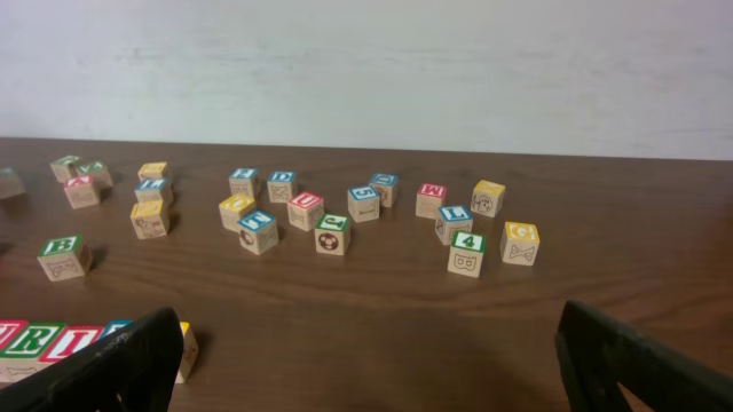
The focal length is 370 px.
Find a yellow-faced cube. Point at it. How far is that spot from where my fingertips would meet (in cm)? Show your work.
Where the fingertips would meet: at (361, 340), depth ≈ 9.5 cm
Yellow-faced cube: at (235, 207), depth ≈ 40.9 cm
Ahead = object depth - fingertip depth = 40.9 - 9.5 = 31.4 cm
Right of the fingertips ≈ -14.0 cm
Down from the fingertips ≈ -3.1 cm
Straight-line distance = √(ahead² + right² + down²) = √(31.4² + (-14.0)² + (-3.1)²) = 34.5 cm
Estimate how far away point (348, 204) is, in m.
0.45
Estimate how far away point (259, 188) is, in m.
0.50
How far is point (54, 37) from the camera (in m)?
0.58
